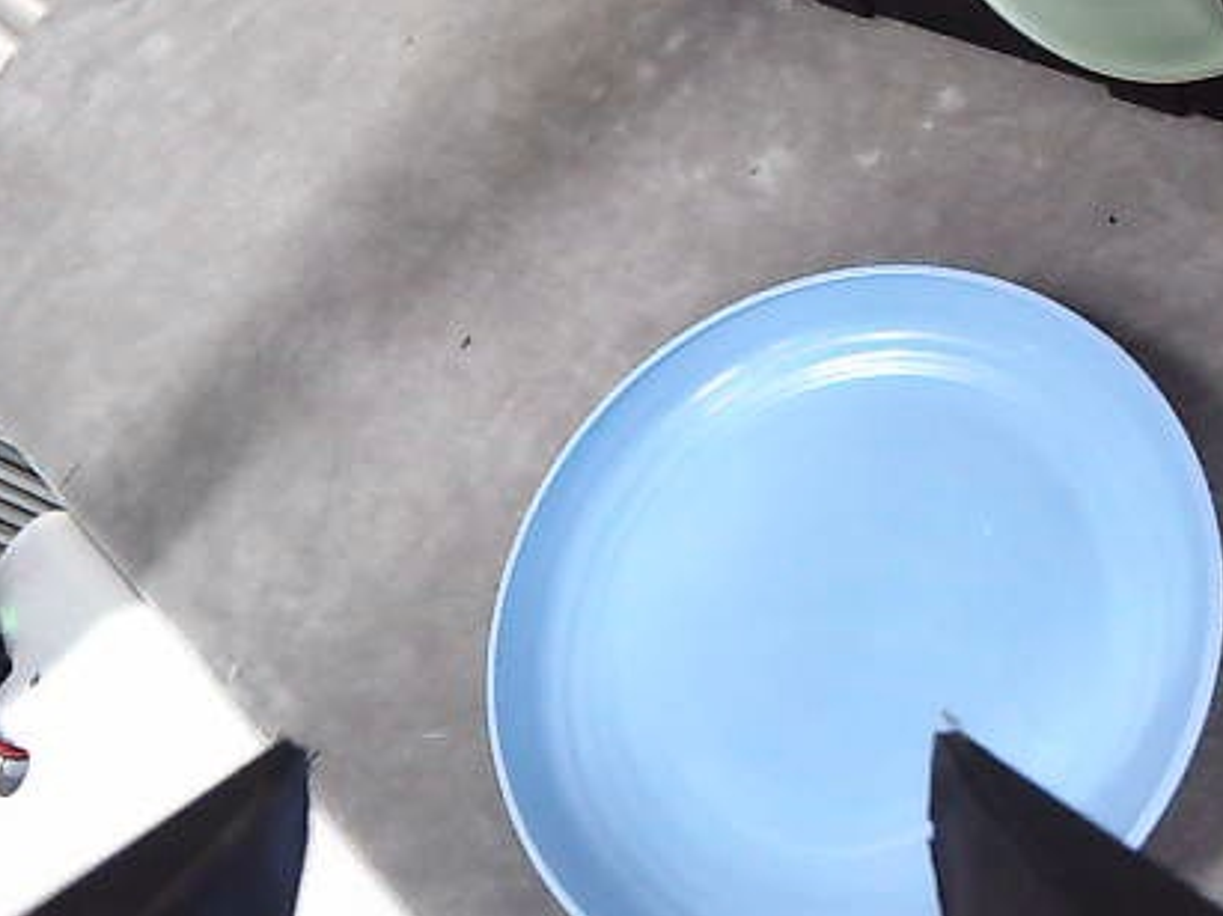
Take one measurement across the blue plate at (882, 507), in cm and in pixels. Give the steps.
Physical size ~ 19.7 cm
Opposite edges: (542, 875), (1159, 393)
Apparent size = sqrt((1159 - 542)**2 + (875 - 393)**2) = 783 px
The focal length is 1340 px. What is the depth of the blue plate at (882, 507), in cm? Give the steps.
Depth = focal length * physical size / apparent size = 1340 * 19.7 / 783 = 33.7 cm
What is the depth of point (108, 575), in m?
0.549
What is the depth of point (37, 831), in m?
0.508
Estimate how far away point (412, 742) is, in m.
0.428
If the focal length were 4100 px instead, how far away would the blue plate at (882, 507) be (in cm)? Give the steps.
Depth = focal length * physical size / apparent size = 4100 * 19.7 / 783 = 103.2 cm
